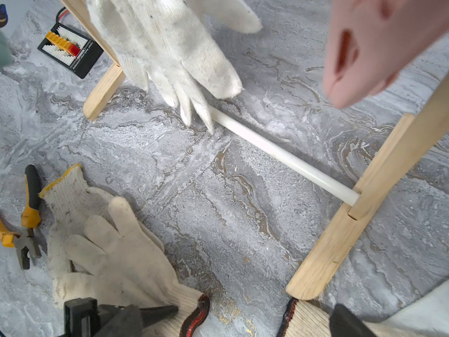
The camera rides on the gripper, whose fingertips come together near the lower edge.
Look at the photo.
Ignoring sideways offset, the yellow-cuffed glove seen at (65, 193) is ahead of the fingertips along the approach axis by 245 mm.
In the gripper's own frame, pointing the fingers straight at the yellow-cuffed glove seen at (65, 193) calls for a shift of 268 mm left and 70 mm down.
